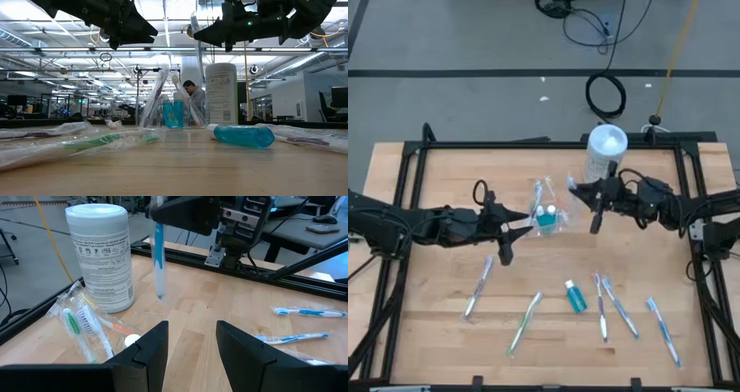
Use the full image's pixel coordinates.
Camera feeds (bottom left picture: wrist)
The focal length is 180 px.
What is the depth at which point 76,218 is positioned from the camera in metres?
0.28

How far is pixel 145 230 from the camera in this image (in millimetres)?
3496

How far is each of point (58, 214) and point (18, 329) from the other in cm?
480.4

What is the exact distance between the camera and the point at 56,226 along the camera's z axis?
3361 millimetres

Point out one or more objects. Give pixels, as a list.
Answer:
- held toothbrush (158, 256)

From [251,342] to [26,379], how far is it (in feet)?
0.24

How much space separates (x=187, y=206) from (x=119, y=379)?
0.627 ft

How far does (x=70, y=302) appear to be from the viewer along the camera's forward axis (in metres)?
0.18

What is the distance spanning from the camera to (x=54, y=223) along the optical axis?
3.49 meters

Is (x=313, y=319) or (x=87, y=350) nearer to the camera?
(x=87, y=350)

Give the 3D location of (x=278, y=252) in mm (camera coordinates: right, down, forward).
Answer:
(767, -318, 1300)

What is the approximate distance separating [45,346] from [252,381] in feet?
1.25

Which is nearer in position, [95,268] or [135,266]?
[95,268]

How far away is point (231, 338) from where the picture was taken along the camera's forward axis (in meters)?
0.08

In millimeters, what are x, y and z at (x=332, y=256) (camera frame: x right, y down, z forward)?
(425, -105, 471)

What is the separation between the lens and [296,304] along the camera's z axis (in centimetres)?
48.4

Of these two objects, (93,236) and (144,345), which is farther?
(93,236)

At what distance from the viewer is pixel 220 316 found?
1.386ft
